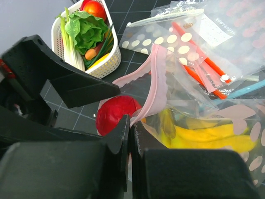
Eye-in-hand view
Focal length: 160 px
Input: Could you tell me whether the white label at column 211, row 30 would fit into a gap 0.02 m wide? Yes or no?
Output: No
